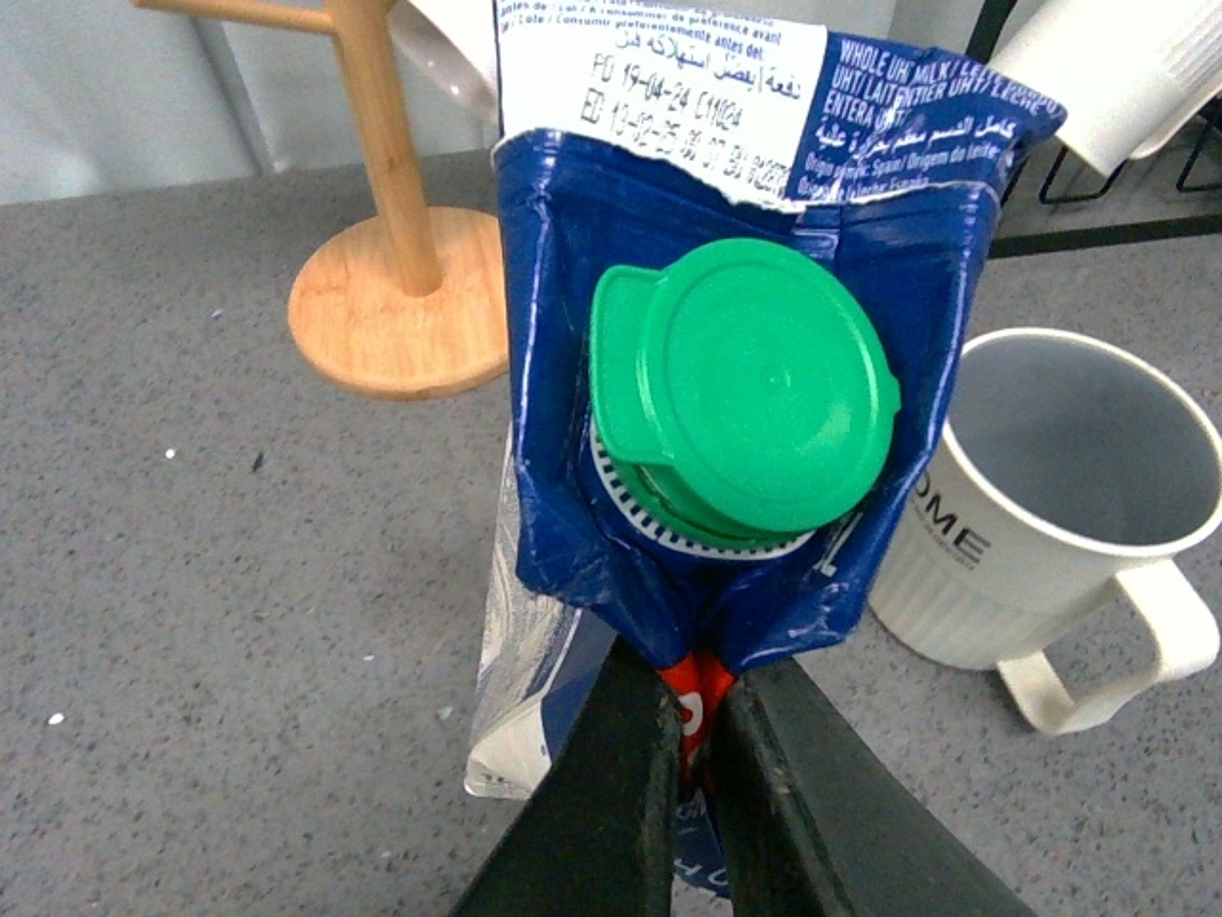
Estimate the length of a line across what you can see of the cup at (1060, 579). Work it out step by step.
Real size ≈ 11.6 cm
Edges: (1015, 698), (1143, 363)
Apparent size = √((1143 − 1015)² + (698 − 363)²) = 359 px
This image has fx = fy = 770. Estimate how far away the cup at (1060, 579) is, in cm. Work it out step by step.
Distance = focal length × real size / apparent size = 770 × 11.6 / 359 = 24.9 cm
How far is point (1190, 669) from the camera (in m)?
0.20
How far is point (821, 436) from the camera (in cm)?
7.4
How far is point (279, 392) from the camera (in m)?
0.35
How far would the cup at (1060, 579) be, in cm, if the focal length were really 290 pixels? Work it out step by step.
Distance = focal length × real size / apparent size = 290 × 11.6 / 359 = 9.4 cm
